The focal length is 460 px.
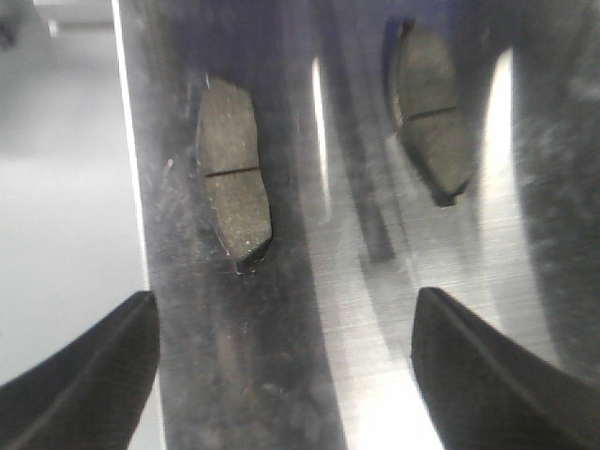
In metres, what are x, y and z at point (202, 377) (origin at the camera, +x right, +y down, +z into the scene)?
(-0.046, 0.092, 0.248)

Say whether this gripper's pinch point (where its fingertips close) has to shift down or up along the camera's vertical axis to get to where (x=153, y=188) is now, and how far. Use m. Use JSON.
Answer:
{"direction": "up", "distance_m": 0.039}

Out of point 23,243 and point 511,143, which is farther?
point 23,243

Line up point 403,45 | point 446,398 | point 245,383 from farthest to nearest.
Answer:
point 403,45
point 245,383
point 446,398

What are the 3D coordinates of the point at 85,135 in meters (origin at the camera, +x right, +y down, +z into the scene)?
(-0.462, -0.159, 1.058)

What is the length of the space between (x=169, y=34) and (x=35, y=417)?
0.245 m

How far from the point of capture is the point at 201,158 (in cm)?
25.3

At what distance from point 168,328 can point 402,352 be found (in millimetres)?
130

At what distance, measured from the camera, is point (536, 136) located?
286 mm

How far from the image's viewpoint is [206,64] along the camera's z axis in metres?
0.270

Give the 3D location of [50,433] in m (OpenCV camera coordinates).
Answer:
(-0.033, 0.032, 0.064)

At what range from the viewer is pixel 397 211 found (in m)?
0.271

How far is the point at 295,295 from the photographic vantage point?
0.259 metres

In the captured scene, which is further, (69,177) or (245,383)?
(69,177)

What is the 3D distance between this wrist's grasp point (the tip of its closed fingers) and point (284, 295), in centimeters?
13.9

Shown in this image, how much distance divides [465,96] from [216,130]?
15.3 cm

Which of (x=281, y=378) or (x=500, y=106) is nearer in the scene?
(x=281, y=378)

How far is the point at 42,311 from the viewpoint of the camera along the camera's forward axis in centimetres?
93.6

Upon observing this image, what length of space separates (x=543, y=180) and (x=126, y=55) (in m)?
0.260

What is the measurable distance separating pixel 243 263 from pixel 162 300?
1.86 inches

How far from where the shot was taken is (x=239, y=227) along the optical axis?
0.249 m

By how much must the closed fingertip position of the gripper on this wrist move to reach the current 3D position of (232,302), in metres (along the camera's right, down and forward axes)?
(-0.032, 0.023, 0.134)

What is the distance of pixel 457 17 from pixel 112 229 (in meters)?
0.865

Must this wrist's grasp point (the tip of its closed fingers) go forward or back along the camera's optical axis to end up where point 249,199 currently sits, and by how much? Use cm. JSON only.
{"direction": "forward", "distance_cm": 13.0}

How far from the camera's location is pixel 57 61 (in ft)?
3.654

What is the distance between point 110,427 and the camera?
8.9 cm

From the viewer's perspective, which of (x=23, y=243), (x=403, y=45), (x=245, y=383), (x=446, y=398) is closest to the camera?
(x=446, y=398)
